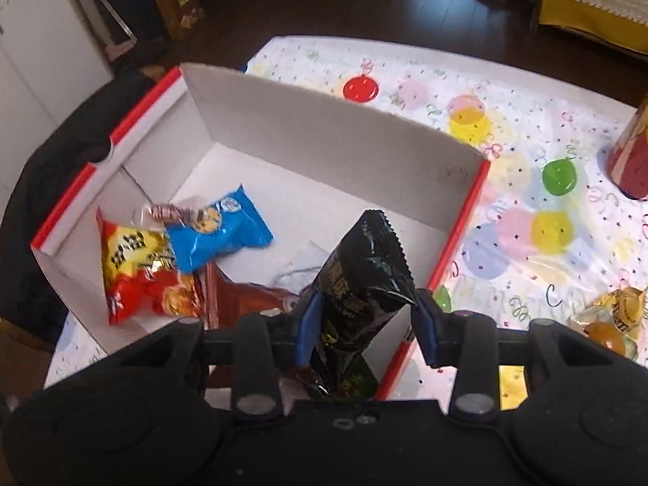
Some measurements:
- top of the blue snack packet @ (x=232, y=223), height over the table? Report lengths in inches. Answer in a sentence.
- It reaches 2.0 inches.
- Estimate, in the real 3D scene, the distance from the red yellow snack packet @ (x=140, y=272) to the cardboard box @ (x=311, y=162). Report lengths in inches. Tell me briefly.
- About 6.8 inches apart.
